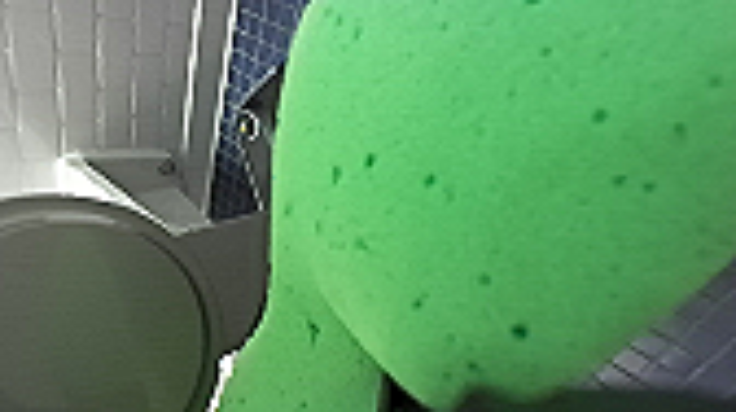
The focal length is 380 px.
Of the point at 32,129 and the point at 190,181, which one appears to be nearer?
the point at 32,129

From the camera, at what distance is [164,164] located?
1.06m

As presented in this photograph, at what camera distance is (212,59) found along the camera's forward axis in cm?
108.4

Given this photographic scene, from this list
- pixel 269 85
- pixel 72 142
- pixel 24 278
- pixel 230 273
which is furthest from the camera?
pixel 72 142

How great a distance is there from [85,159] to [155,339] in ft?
3.17

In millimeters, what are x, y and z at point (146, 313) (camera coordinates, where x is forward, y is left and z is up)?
(171, 95, -47)

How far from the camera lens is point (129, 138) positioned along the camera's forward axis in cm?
100.5

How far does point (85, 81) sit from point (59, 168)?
219 millimetres

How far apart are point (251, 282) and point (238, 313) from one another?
2.0 centimetres

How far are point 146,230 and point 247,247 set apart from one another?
69mm

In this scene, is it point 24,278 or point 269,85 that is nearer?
point 24,278

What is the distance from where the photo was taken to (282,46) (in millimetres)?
980

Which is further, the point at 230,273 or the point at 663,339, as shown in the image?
the point at 663,339

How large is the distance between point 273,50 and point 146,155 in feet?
1.47

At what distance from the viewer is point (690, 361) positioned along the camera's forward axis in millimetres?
659

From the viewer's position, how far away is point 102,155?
0.96 meters

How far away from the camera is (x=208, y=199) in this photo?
4.116 ft

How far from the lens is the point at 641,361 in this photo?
0.70m

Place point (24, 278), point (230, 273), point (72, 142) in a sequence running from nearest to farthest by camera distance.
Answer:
point (24, 278) < point (230, 273) < point (72, 142)

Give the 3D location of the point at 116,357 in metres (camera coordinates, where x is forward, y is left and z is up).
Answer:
(0.162, 0.103, -0.063)

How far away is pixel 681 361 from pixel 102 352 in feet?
2.85

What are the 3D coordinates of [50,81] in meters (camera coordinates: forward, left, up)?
(0.839, 0.679, 0.284)

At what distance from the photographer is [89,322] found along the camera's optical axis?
0.524ft
